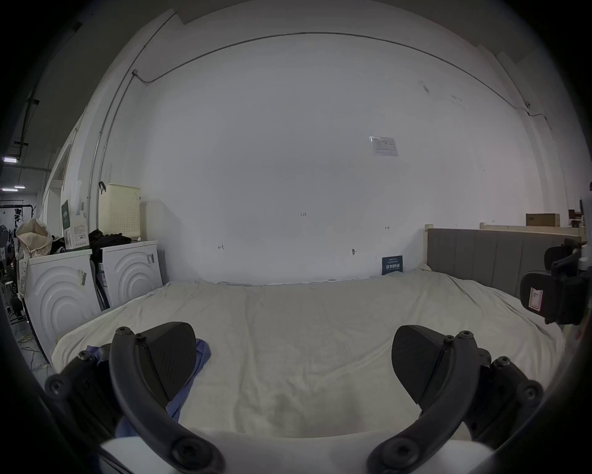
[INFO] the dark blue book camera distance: 117.5cm
